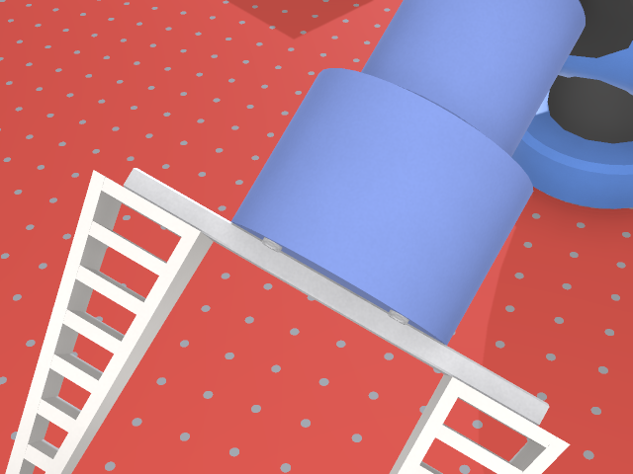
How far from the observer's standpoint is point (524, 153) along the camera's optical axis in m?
0.558

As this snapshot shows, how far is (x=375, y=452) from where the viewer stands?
431 millimetres

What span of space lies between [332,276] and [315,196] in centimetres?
1.9

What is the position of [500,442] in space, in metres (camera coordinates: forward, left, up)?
(0.433, -0.090, -0.100)

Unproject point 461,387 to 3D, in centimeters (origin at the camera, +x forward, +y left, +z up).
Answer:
(21.4, -3.5, -3.6)

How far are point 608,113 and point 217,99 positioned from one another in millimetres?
277

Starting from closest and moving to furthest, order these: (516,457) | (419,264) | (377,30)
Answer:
(419,264)
(516,457)
(377,30)

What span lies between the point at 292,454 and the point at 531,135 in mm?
253

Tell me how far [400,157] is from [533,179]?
0.380m

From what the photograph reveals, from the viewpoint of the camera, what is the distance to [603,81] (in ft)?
1.693

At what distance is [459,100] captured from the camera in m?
0.211

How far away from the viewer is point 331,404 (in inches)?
17.81

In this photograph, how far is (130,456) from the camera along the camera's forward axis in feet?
1.424

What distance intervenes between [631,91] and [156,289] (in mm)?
380

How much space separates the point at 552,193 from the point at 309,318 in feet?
0.585

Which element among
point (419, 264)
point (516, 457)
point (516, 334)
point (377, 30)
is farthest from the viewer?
point (377, 30)

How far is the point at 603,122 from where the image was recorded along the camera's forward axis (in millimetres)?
535

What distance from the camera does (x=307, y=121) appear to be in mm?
214

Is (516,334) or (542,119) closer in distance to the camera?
(516,334)

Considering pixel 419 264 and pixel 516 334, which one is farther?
pixel 516 334

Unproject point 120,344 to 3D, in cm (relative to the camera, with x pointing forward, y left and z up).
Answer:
(22.1, 4.9, -2.7)

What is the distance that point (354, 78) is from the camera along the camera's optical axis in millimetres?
210
